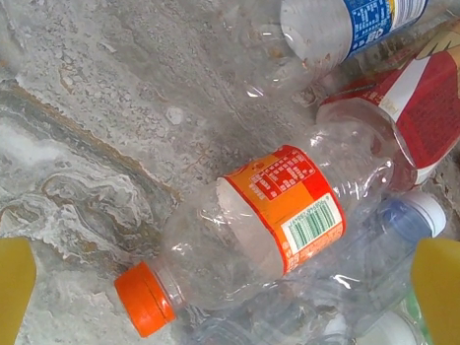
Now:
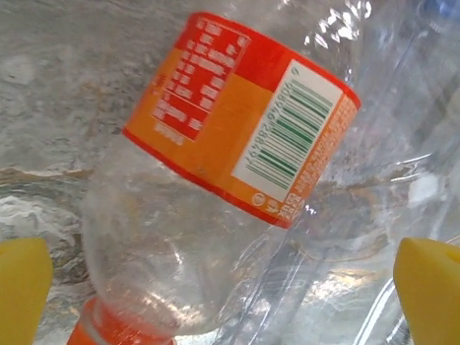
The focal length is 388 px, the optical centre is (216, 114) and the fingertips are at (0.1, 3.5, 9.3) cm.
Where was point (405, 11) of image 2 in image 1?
[377, 207]
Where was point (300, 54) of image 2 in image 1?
[332, 192]
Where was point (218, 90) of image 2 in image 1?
[291, 185]
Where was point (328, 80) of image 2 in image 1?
[338, 210]
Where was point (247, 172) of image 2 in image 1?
[287, 229]
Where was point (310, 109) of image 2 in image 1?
[325, 219]
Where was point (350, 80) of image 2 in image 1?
[346, 217]
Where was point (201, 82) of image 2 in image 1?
[284, 177]
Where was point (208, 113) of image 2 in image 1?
[282, 192]
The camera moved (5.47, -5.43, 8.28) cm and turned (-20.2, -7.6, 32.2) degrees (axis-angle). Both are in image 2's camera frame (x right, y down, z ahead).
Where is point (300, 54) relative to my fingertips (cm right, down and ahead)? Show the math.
Same point in image 1: (332, 192)
Lens distortion: small
Without the rotation = (332, 192) rotated by (20.2, 7.6, -32.2) degrees = (379, -34)
Shift in y = -34 - 54 = -88 px
Pixels from centre = -34 - 114 = -148 px
Depth = (focal length * move down - pixels from centre * move ahead) / shift = (388 * (-5.43) - (-148) * 8.28) / (-88) = (-2106.84 - (-1225.44)) / (-88) = -881.4 / (-88) = 10.0 cm
Right of the camera = (x - centre x) * depth / focal length = (300 - 216) * 10.0 / 388 = 2.2 cm
Down from the camera = (y - centre y) * depth / focal length = (54 - 114) * 10.0 / 388 = -1.5 cm
From the fingertips = (right, down, depth) - fingertips = (2.2, -1.5, 10.0) - (0.1, 3.5, 9.3) = (2.1, -5.0, 0.7) cm
Would the fingertips close on that exact spot? no
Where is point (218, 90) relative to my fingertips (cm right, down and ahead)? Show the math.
Same point in image 1: (291, 185)
Lens distortion: small
Without the rotation = (291, 185) rotated by (20.2, 7.6, -32.2) degrees = (335, -15)
Shift in x = 335 - 218 = 117 px
Pixels from centre = 335 - 216 = 119 px
Depth = (focal length * move right - pixels from centre * move ahead) / shift = (388 * 5.47 - 119 * 8.28) / 117 = (2122.36 - 985.32) / 117 = 1137.04 / 117 = 9.7 cm
Right of the camera = (x - centre x) * depth / focal length = (218 - 216) * 9.7 / 388 = 0.0 cm
Down from the camera = (y - centre y) * depth / focal length = (90 - 114) * 9.7 / 388 = -0.6 cm
From the fingertips = (right, down, depth) - fingertips = (0.0, -0.6, 9.7) - (0.1, 3.5, 9.3) = (-0.1, -4.1, 0.4) cm
Would the fingertips close on that exact spot? no
